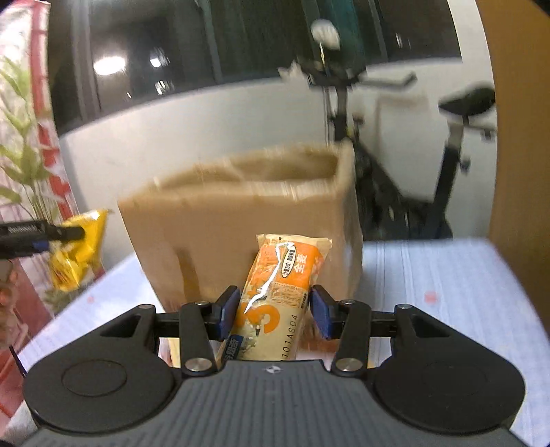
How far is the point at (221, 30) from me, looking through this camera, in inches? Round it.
48 in
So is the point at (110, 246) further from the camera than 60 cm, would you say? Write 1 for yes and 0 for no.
1
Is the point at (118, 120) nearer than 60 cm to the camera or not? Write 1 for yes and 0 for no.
0
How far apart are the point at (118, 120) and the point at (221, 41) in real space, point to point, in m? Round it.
0.80 m
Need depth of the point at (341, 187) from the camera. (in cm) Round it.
21 cm
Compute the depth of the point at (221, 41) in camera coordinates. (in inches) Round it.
49 in
